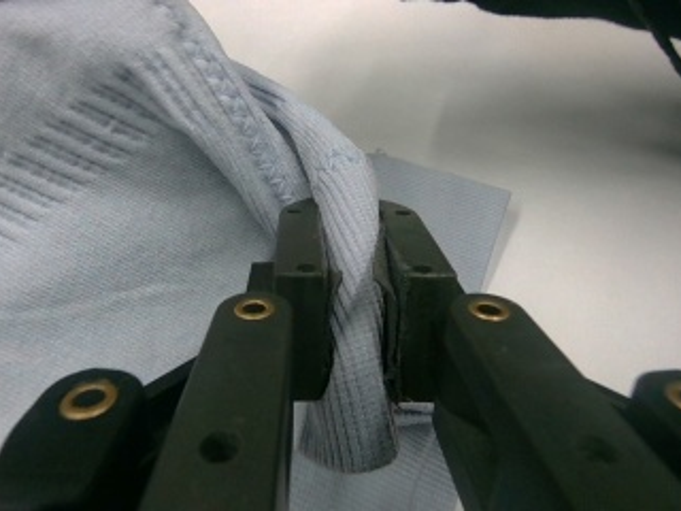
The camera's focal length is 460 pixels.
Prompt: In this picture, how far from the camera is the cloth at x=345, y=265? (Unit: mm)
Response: 97 mm

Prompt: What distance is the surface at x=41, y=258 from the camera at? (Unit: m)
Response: 0.140 m

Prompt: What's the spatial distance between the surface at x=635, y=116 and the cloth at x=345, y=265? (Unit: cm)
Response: 21.0 cm

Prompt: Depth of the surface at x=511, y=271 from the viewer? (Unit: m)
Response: 0.183 m

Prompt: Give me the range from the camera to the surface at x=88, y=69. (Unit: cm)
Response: 12.5 cm

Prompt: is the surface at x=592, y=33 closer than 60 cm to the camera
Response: yes

